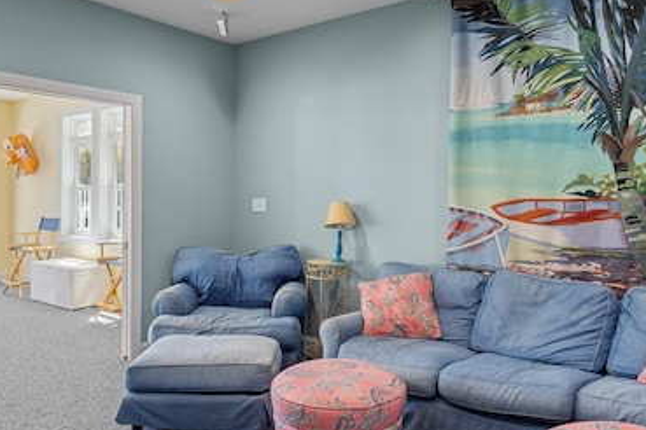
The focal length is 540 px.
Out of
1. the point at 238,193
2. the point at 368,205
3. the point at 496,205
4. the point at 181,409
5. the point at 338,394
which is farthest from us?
the point at 238,193

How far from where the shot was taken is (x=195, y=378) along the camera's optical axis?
116 inches

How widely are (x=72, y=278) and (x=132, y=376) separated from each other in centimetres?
351

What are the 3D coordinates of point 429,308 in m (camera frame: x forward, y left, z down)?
(3.37, -0.65, 0.57)

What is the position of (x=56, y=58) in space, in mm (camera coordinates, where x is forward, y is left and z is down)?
(3742, 1878, -1108)

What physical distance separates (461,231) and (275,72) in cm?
224

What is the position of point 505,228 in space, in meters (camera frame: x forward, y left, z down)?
(3.47, -1.15, 0.08)

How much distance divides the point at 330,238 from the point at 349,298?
0.50m

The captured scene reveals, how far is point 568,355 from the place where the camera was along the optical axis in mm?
2868

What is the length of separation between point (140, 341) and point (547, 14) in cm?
374

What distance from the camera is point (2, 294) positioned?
6.84m

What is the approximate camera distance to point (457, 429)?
2703mm

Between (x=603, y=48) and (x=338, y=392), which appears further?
(x=603, y=48)

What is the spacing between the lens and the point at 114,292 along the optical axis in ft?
19.2

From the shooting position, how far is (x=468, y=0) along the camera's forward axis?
3580 millimetres

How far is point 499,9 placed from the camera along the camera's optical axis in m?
3.45

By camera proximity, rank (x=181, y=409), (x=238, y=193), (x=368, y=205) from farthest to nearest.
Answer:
(x=238, y=193), (x=368, y=205), (x=181, y=409)

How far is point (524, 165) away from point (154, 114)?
2.87 metres

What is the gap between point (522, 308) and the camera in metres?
3.11

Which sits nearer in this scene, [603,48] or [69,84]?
[603,48]

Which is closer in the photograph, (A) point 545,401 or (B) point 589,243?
(A) point 545,401

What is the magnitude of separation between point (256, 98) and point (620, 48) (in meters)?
2.98

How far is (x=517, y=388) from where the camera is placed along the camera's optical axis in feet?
8.35
